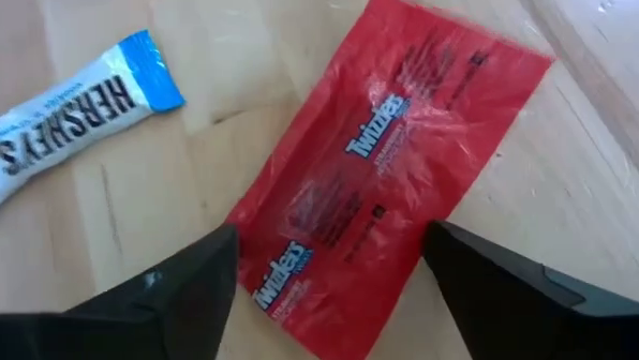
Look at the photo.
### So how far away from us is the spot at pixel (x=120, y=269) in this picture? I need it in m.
0.117

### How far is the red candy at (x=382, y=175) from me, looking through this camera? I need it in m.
0.104

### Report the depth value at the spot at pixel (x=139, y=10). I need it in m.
0.144

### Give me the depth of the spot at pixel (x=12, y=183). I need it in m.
0.121

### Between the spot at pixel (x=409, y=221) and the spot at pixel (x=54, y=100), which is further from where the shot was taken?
spot at pixel (x=54, y=100)

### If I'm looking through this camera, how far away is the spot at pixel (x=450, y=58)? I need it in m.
0.106

